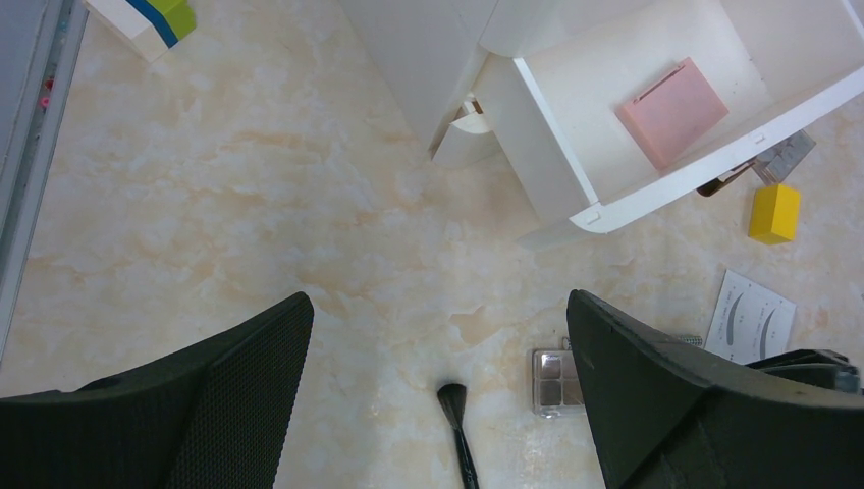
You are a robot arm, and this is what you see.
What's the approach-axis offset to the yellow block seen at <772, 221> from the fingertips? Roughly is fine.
About 19 cm along the axis.
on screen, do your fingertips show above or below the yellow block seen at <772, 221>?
The fingertips appear below the yellow block seen at <772, 221> in the 2D image.
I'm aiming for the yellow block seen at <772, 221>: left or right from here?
The yellow block seen at <772, 221>? right.
